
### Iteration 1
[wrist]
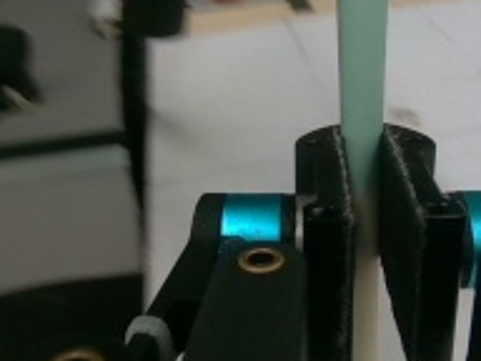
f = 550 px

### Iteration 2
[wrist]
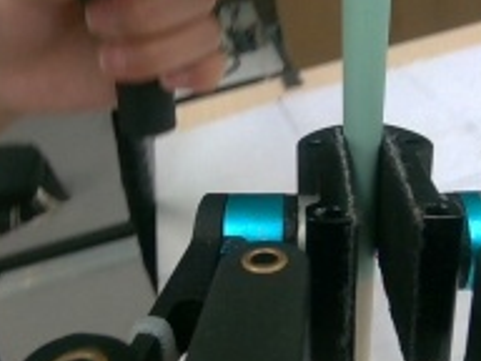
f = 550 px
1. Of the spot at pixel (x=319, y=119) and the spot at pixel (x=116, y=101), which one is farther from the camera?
The spot at pixel (x=319, y=119).
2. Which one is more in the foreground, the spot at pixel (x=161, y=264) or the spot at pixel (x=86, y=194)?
That's the spot at pixel (x=161, y=264).
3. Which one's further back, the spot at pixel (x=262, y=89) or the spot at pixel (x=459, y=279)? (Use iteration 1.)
The spot at pixel (x=262, y=89) is more distant.
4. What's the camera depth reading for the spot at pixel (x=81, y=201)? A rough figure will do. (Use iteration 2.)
Around 1741 mm.
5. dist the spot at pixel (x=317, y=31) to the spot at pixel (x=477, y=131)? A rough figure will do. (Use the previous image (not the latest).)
It comes to 188 mm.
